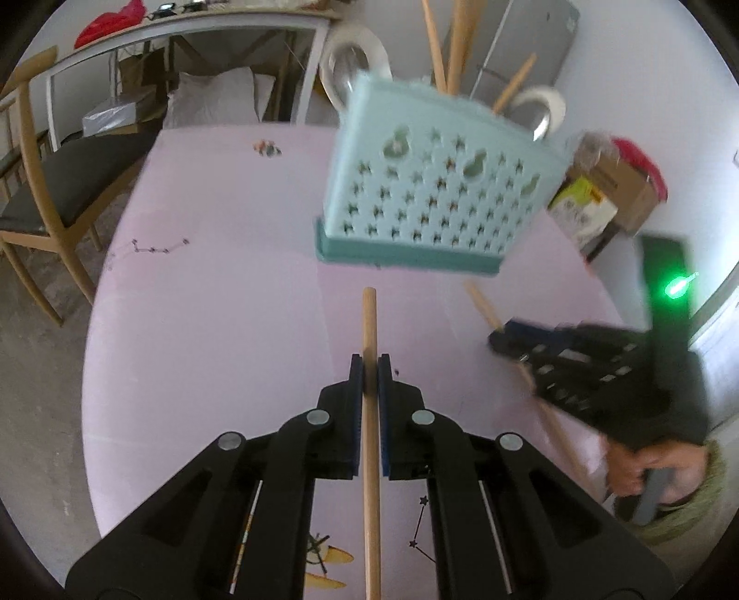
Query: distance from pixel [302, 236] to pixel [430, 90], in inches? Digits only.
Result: 6
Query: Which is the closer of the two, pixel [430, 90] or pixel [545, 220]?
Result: pixel [430, 90]
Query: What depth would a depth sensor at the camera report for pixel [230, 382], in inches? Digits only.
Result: 6
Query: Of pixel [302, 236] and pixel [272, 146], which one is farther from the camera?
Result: pixel [272, 146]
